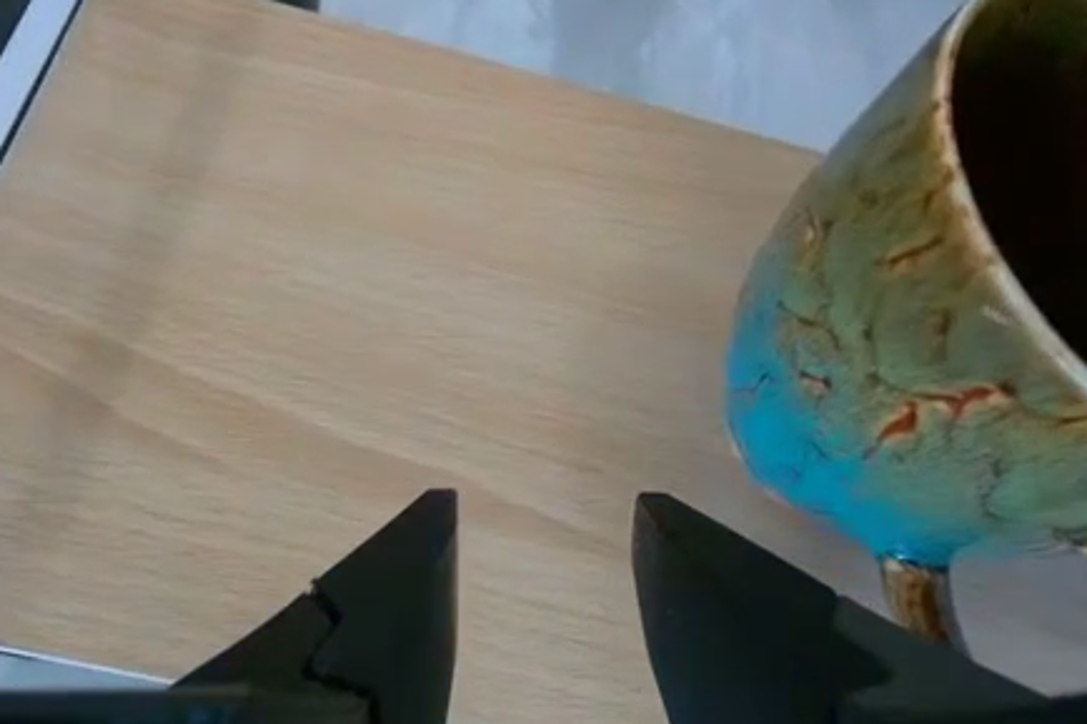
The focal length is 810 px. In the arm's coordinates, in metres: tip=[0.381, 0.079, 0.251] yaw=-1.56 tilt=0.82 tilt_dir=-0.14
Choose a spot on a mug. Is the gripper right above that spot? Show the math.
Mug: pixel (1023, 301)
Spot straight below the gripper: (457, 639)
Error right in the picture ≈ 0.049 m
Error up in the picture ≈ 0.018 m
Picture right, in the arm's axes = (cos(yaw), sin(yaw)) = (cos(-1.56), sin(-1.56)) = (0.011, -1.000)
Picture up, in the arm's axes = (-sin(yaw), cos(yaw)) = (1.000, 0.011)
Move = error right × picture right + error up × picture up = 0.049 × (0.011, -1.000) + 0.018 × (1.000, 0.011) = (0.019, -0.049) m
Goal = tip + move = (0.381, 0.079) + (0.019, -0.049) = (0.400, 0.030) m
Distance to move = √(0.019² + (-0.049)²) = 0.053 m
Lined up (within 0.02 m)? 0.053 ≥ 0.02, so no
